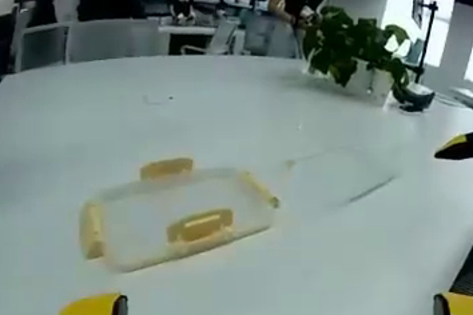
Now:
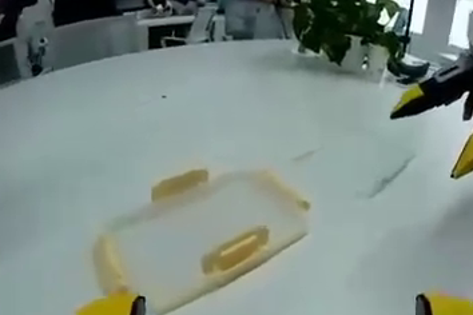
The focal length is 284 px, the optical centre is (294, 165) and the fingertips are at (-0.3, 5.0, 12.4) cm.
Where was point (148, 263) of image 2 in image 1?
[124, 228]
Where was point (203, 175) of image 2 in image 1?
[188, 163]
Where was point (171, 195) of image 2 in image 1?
[157, 177]
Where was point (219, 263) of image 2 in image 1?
[183, 234]
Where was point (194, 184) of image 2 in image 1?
[178, 171]
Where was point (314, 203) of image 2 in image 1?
[284, 202]
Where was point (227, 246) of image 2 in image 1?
[192, 219]
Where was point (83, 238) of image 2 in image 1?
[73, 201]
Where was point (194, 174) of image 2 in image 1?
[180, 161]
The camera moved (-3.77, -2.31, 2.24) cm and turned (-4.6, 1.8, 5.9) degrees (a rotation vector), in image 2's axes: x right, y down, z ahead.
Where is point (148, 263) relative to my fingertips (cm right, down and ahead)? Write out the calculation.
In image 1: (124, 228)
Lens distortion: large, but it mostly cancels out here
With the camera's turn undone = (124, 228) rotated by (4.6, -1.8, -5.9) degrees = (121, 223)
Parallax in y = 223 - 263 = -40 px
Pixels from centre = 223 - 165 = 58 px
Depth = (focal length * move down - pixels from centre * move ahead) / parallax = (284 * (-2.31) - 58 * 2.24) / (-40) = (-656.04 - 129.92) / (-40) = -785.96 / (-40) = 19.6 cm
Right of the camera: about -11.8 cm
Down from the camera: about 7.9 cm
Offset = (right, down, depth) - fingertips = (-11.8, 7.9, 19.6) - (-0.3, 5.0, 12.4) = (-11.5, 2.9, 7.2) cm
Between the fingers? no
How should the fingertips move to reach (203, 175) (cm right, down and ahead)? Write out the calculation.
In image 1: (188, 163)
Lens distortion: too large to triangulate
Depth by eye: about 26.8 cm
Right of the camera: about -8.9 cm
Down from the camera: about 1.0 cm
Offset = (right, down, depth) - fingertips = (-8.9, 1.0, 26.8) - (-0.3, 5.0, 12.4) = (-8.6, -4.0, 14.4) cm
Between the fingers? no
